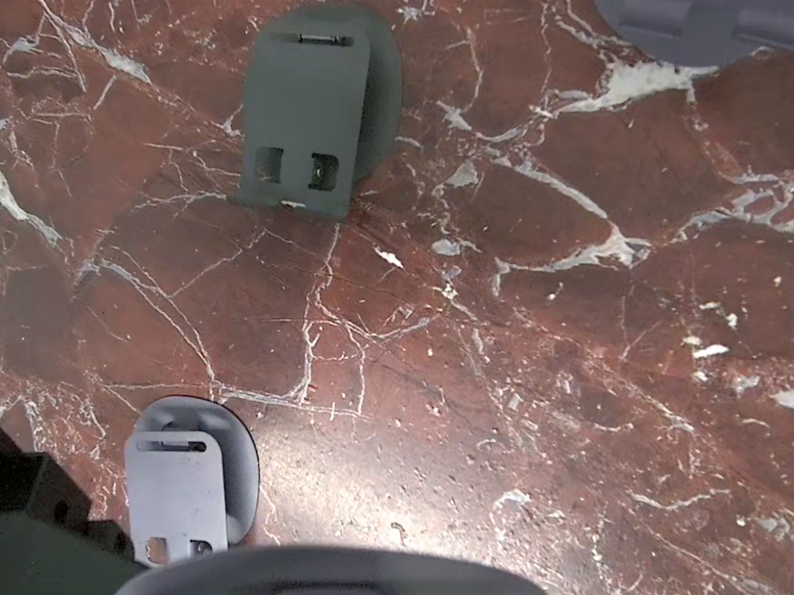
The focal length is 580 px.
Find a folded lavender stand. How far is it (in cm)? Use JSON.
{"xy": [189, 494], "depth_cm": 31.1}
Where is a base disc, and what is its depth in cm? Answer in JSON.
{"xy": [326, 584], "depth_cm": 9.4}
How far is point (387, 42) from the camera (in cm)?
27.4
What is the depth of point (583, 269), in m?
0.258
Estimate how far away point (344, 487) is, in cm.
30.3
